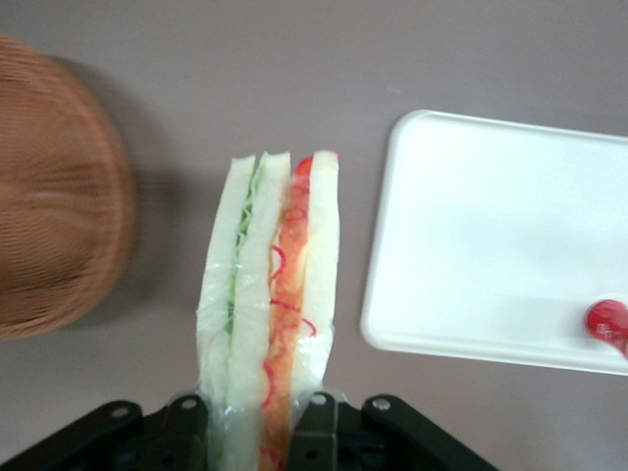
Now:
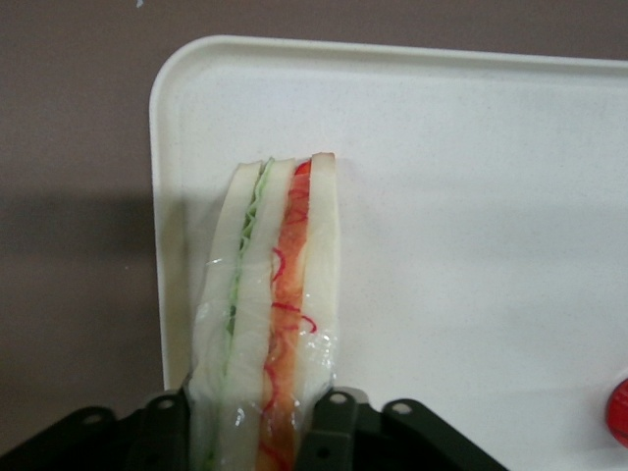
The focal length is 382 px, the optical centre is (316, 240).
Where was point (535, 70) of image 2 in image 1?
[572, 136]
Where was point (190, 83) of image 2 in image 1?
[404, 129]
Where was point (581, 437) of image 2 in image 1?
[568, 331]
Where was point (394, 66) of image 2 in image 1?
[500, 129]
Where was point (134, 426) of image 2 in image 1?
on the gripper
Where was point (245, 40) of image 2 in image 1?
[433, 112]
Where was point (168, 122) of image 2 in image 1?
[391, 145]
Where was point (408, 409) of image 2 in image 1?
on the gripper
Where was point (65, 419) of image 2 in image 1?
on the gripper
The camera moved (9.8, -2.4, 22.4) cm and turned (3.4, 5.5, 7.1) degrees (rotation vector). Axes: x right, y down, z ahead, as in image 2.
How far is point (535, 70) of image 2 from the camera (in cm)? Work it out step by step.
Match in image 1: (572, 136)
Lens distortion: small
Without the rotation = (572, 136) rotated by (-3.4, -5.5, -7.1) degrees = (506, 139)
Parallax in y = 139 - 70 = 69 px
Pixels from centre = 139 - 240 = -101 px
Depth = (focal length * move down - pixels from centre * move ahead) / parallax = (382 * (-2.4) - (-101) * 22.4) / 69 = (-916.8 - (-2262.4)) / 69 = 1345.6 / 69 = 19.5 cm
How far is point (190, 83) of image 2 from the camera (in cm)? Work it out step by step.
Match in image 1: (404, 129)
Lens distortion: small
Without the rotation = (404, 129) rotated by (-3.4, -5.5, -7.1) degrees = (353, 147)
Parallax in x = 353 - 190 = 163 px
Pixels from centre = 353 - 316 = 37 px
Depth = (focal length * move right - pixels from centre * move ahead) / parallax = (382 * 9.8 - 37 * 22.4) / 163 = (3743.6 - 828.8) / 163 = 2914.8 / 163 = 17.9 cm
